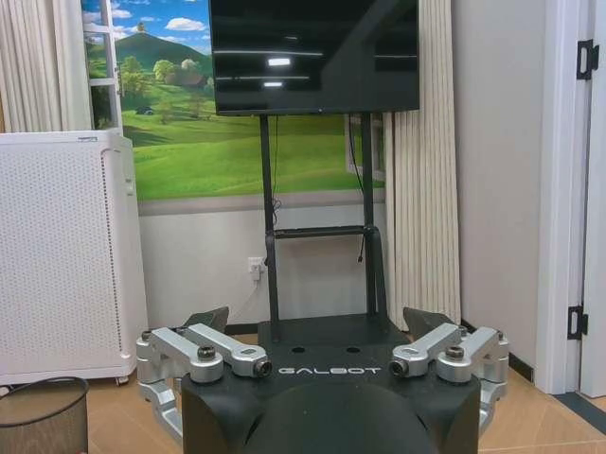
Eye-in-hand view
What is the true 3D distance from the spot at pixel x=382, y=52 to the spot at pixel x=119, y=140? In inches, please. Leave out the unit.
47.7
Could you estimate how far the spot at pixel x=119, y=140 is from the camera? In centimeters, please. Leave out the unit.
151.2
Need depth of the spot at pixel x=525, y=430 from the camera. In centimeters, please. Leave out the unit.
119.6
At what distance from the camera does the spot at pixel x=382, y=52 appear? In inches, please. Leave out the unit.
66.1
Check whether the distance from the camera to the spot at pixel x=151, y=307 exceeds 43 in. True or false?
True.
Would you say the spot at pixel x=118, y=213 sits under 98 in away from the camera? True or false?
True.
